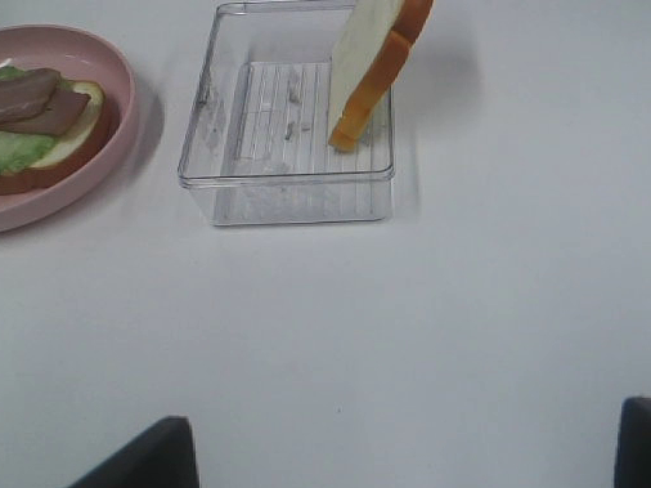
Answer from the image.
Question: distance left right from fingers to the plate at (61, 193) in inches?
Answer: left: 8.3 inches

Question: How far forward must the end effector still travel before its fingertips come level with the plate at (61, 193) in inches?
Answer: 12.6 inches

